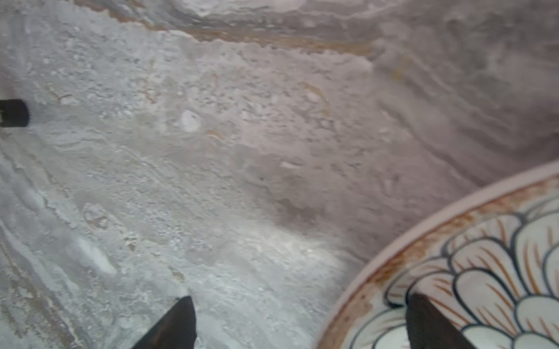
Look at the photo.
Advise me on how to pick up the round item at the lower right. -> Grip it gently by the rim.
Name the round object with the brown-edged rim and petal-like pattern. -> A patterned plate.
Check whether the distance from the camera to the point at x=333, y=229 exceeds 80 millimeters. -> Yes
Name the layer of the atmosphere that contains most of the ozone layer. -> The stratosphere.
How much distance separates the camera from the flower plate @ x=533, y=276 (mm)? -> 88
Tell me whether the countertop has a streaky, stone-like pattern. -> Yes, the surface has a streaky, stone-like pattern.
